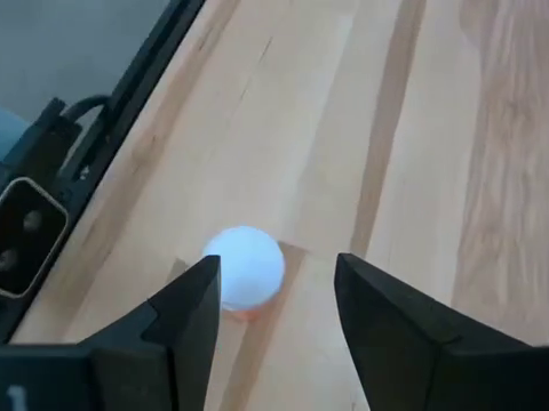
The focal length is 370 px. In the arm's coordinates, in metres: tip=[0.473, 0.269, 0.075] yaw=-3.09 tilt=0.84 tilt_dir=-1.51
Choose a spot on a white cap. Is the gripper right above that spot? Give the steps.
White cap: pixel (246, 249)
Spot straight below the gripper: (279, 280)
Error right in the image ≈ -0.010 m
Error up in the image ≈ 0.010 m
Image right, in the arm's axes = (cos(yaw), sin(yaw)) = (cos(-3.09), sin(-3.09)) = (-0.999, -0.052)
Image up, in the arm's axes = (-sin(yaw), cos(yaw)) = (0.052, -0.999)
Move = error right · image right + error up · image up = -0.010 · (-0.999, -0.052) + 0.010 · (0.052, -0.999) = (0.011, -0.009) m
Target = tip + move = (0.473, 0.269) + (0.011, -0.009) = (0.484, 0.260) m
Distance to move = √(0.011² + (-0.009)²) = 0.014 m
Lined up (within 0.02 m)? 0.014 < 0.02, so yes
